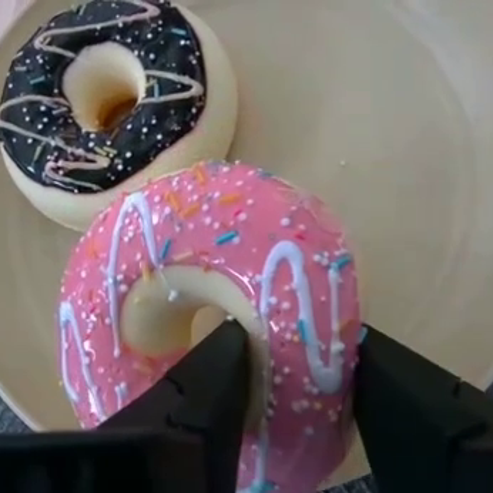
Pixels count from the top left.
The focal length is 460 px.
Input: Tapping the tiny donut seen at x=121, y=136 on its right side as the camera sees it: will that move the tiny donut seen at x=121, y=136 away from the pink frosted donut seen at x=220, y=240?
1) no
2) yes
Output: 2) yes
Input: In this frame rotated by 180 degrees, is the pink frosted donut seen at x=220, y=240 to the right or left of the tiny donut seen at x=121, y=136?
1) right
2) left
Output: 2) left
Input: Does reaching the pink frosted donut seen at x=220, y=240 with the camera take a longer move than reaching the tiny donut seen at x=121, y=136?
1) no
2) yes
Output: 1) no
